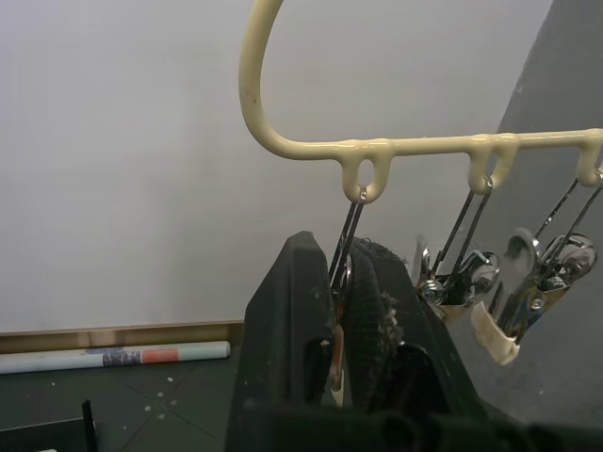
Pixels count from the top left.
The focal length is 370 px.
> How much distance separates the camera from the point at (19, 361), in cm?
90.1
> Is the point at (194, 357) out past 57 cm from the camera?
yes
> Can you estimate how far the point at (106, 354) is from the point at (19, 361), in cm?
19.6
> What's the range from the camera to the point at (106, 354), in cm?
95.3
